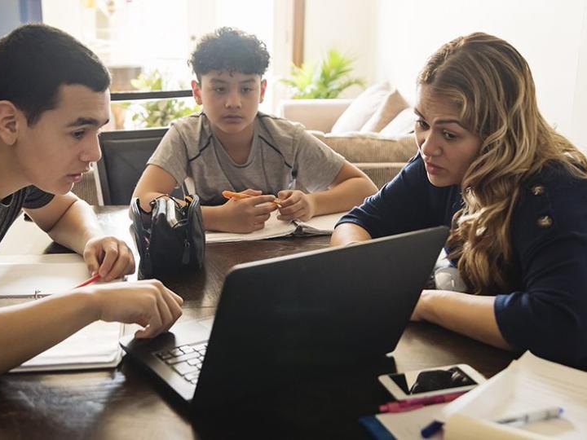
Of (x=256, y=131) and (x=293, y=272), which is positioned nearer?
(x=293, y=272)

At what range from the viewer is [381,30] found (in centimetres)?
528

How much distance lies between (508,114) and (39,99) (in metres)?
0.78

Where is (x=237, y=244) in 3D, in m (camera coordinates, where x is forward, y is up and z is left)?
(1.59, -0.05, 0.12)

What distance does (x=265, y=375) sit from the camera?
33.8 inches

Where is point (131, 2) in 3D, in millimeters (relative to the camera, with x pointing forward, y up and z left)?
(5911, 1780, 1326)

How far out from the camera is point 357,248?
81 centimetres

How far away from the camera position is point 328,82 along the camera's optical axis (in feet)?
17.5

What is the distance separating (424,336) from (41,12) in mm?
5292

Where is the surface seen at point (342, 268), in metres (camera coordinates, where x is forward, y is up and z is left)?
(0.80, -0.05, -0.05)

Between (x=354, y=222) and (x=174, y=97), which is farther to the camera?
(x=174, y=97)

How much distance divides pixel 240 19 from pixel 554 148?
5056 mm

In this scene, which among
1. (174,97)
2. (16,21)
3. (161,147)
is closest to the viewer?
(161,147)

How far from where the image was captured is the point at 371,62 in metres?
5.57

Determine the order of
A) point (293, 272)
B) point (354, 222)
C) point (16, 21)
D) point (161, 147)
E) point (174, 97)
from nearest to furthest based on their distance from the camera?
point (293, 272) < point (354, 222) < point (161, 147) < point (174, 97) < point (16, 21)

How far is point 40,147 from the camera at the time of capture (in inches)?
48.4

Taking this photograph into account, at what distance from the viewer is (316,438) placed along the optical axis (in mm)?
783

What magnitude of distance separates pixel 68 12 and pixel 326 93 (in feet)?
7.26

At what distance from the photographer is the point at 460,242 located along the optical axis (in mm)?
1336

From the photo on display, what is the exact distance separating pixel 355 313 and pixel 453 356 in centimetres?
21

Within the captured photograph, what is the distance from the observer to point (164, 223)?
137 cm

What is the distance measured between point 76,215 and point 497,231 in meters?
0.89

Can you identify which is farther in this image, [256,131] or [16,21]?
[16,21]
